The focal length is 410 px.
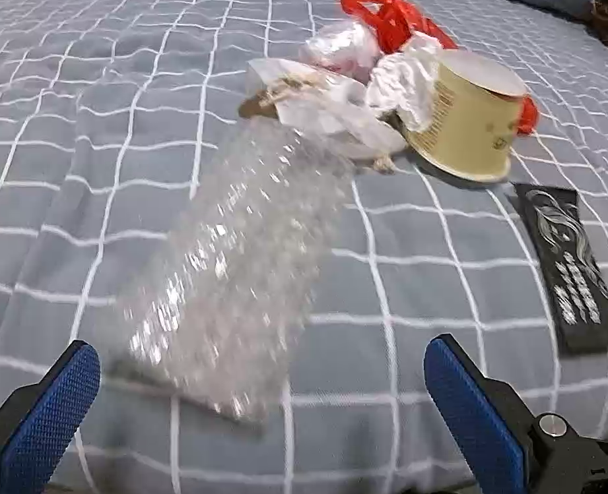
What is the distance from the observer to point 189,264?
14.6 cm

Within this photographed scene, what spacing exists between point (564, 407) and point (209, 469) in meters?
0.187

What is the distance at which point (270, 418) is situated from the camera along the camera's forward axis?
16.0 centimetres

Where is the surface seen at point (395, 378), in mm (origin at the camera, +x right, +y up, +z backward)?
(42, -59, -173)

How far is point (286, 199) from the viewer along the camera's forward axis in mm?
182

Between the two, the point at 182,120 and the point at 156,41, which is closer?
the point at 182,120

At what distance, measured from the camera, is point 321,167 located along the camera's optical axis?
8.43 inches

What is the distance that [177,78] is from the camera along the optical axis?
294 mm

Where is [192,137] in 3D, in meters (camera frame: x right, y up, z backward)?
(-0.069, 0.069, -0.243)

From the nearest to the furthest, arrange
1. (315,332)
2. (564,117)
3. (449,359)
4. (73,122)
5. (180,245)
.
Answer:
(449,359), (180,245), (315,332), (73,122), (564,117)

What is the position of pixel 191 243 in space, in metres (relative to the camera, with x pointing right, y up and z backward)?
(-0.043, 0.001, -0.151)

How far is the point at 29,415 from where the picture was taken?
0.220 ft

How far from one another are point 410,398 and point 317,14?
0.445m

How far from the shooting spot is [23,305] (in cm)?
16.1

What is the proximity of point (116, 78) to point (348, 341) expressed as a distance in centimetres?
27.2

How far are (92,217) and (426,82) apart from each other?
22.1 centimetres

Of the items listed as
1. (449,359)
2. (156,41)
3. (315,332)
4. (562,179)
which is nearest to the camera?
(449,359)

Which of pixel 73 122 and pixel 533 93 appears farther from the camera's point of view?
pixel 533 93

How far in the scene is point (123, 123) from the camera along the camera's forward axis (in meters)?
0.248

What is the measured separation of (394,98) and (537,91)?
24.6 cm

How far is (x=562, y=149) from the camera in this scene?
12.50 inches

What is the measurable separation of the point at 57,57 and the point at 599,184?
519 mm

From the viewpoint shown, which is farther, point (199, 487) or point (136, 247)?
point (136, 247)
